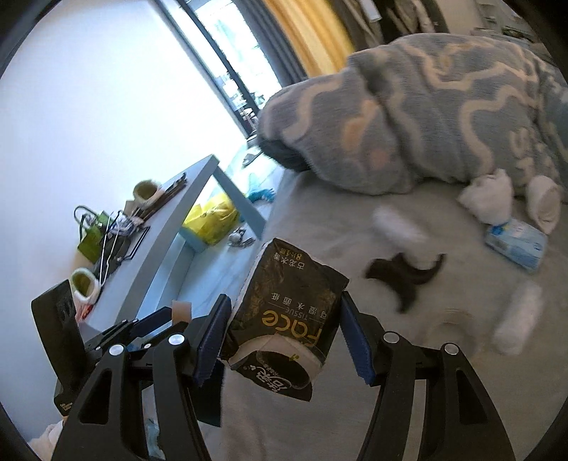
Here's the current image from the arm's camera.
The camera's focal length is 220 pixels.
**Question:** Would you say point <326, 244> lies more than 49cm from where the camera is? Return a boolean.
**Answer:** False

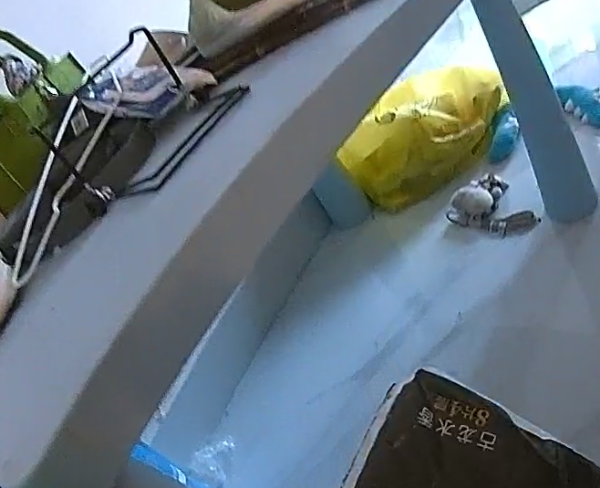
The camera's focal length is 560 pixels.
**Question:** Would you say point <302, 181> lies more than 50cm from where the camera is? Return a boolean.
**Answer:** False

